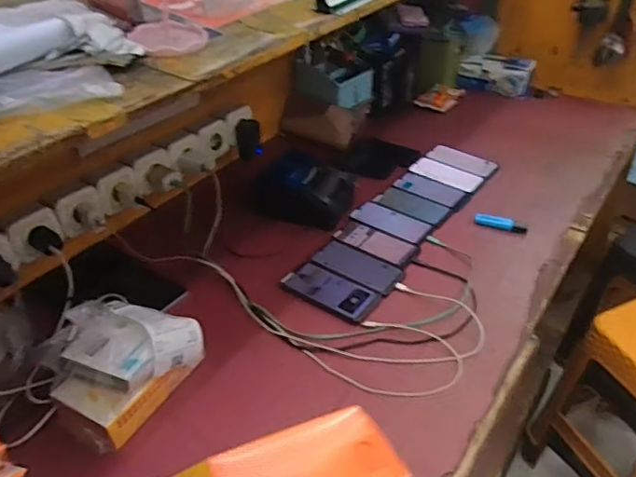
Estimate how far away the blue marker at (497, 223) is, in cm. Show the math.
Edges: (473, 218), (527, 228)
Real size across the line of sight ≈ 11.1 cm
Size in the image = √((527 − 473)² + (228 − 218)²) = 55 px
Focal length ≈ 530 px
Distance = focal length × real size ÷ size in the image = 530 × 11.1 ÷ 55 = 107.0 cm
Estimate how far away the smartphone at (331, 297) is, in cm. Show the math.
Edges: (290, 272), (372, 311)
Real size across the line of sight ≈ 15.7 cm
Size in the image = √((372 − 290)² + (311 − 272)²) = 91 px
Distance = focal length × real size ÷ size in the image = 530 × 15.7 ÷ 91 = 91.4 cm
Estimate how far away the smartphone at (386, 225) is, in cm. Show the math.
Edges: (355, 209), (425, 236)
Real size across the line of sight ≈ 15.4 cm
Size in the image = √((425 − 355)² + (236 − 209)²) = 75 px
Distance = focal length × real size ÷ size in the image = 530 × 15.4 ÷ 75 = 108.8 cm
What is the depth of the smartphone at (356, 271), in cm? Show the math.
Edges: (318, 250), (395, 285)
Real size across the line of sight ≈ 15.5 cm
Size in the image = √((395 − 318)² + (285 − 250)²) = 85 px
Distance = focal length × real size ÷ size in the image = 530 × 15.5 ÷ 85 = 96.6 cm
